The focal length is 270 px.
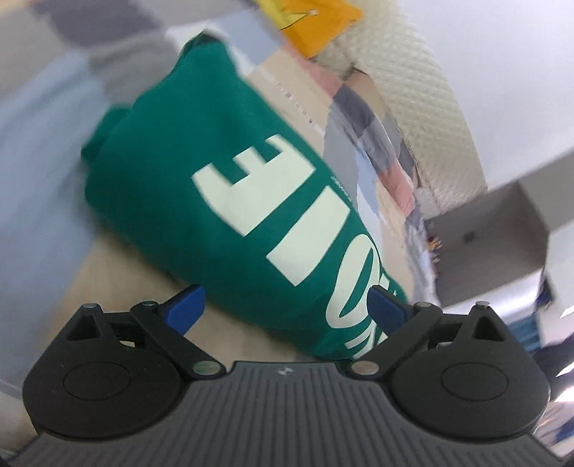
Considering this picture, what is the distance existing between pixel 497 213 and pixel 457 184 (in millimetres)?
469

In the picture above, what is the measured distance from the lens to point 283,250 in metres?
0.18

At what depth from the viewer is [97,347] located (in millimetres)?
57

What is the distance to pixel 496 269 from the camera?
1.34m

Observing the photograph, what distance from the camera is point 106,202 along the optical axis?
140 mm

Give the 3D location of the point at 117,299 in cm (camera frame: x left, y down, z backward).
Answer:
(12.0, 5.3, -15.6)

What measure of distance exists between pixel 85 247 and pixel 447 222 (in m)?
1.83

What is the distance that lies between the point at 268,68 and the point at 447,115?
3.298ft

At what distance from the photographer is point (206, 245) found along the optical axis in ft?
0.52

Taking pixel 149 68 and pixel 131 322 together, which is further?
pixel 149 68

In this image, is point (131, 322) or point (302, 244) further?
point (302, 244)

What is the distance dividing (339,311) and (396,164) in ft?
2.96

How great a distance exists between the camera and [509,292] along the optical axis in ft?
4.17

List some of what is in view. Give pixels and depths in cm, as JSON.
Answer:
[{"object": "cream quilted headboard", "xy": [423, 108], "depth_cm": 109.7}]

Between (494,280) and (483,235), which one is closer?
(494,280)

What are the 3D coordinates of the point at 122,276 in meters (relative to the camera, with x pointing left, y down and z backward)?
(0.121, 0.039, -0.166)

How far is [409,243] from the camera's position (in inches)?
39.13

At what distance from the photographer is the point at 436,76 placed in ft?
3.22
